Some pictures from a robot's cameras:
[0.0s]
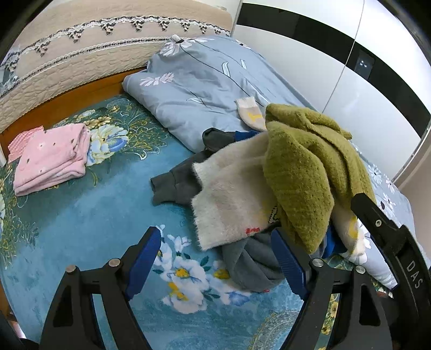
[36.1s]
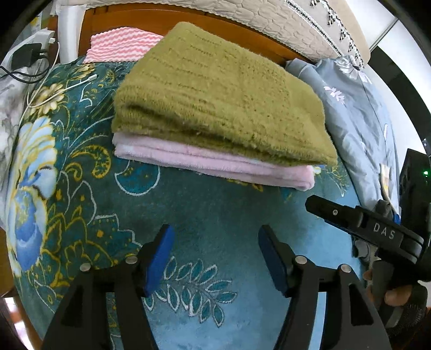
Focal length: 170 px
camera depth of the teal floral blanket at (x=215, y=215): 18.9 centimetres
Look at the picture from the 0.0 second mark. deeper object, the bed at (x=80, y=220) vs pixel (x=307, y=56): Pixel (x=307, y=56)
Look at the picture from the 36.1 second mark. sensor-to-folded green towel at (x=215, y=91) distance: 14.5 centimetres
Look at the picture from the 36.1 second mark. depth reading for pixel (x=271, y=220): 21.7 centimetres
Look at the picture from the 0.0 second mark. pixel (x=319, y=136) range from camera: 20.0 centimetres
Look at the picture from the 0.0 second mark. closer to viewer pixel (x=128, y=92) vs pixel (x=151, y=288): Pixel (x=151, y=288)
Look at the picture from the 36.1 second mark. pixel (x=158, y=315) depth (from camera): 11.7 centimetres
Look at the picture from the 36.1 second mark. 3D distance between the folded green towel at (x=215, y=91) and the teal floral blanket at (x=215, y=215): 13.4 centimetres
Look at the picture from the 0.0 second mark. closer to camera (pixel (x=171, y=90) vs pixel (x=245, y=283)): Pixel (x=245, y=283)
